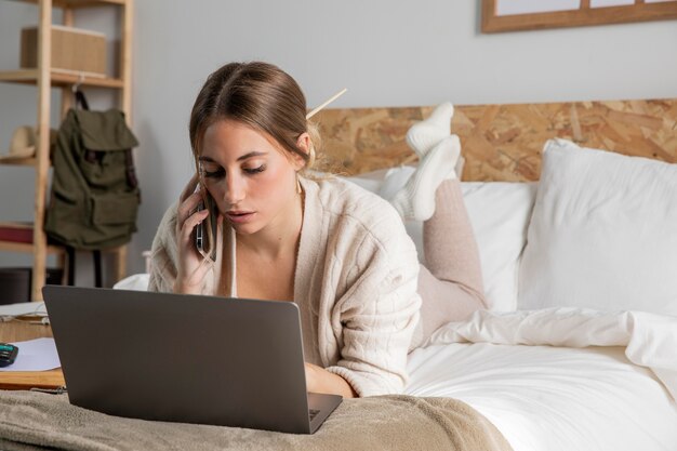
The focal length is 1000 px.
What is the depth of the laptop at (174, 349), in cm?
112.8
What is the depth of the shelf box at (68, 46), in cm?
360.7
